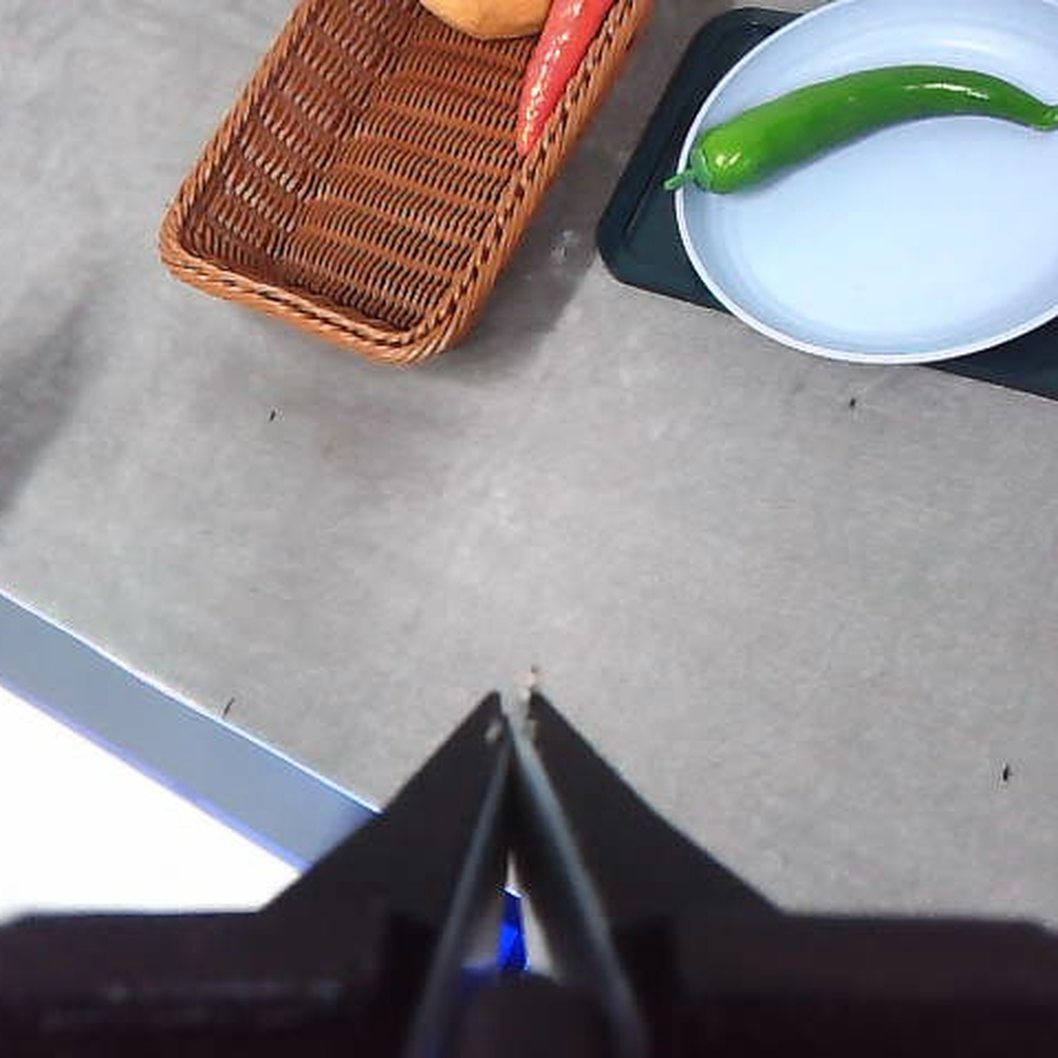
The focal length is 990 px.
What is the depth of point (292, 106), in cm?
54.2
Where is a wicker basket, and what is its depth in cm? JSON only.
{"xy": [360, 199], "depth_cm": 55.3}
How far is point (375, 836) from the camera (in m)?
0.091
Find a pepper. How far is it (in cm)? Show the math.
Pixel: (807, 122)
Edge pixels: (693, 151), (1020, 88)
Apparent size = sqrt((1020 - 693)**2 + (151 - 88)**2) = 333 px
Actual size ~ 14.3 cm
Distance = focal length * actual size / apparent size = 990 * 14.3 / 333 = 42.5 cm
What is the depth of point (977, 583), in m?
0.400
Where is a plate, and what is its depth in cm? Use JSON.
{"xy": [940, 236], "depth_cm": 44.5}
